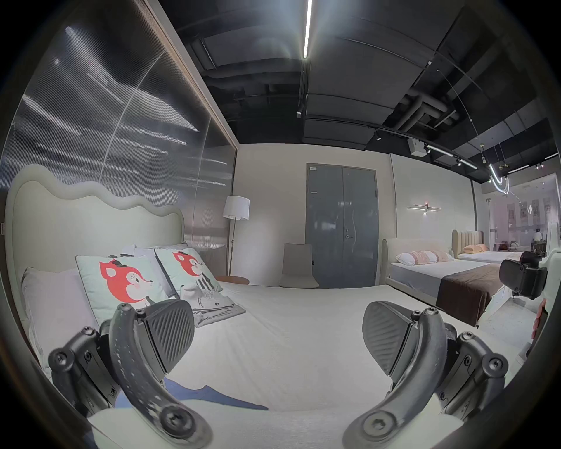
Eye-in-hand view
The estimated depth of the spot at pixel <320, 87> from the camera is 1.60m.
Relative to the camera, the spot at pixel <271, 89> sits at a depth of 2.72m.
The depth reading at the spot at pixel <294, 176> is 3.00m.
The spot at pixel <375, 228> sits 2.86m from the camera.
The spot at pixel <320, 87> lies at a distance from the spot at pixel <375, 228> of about 2.56m.
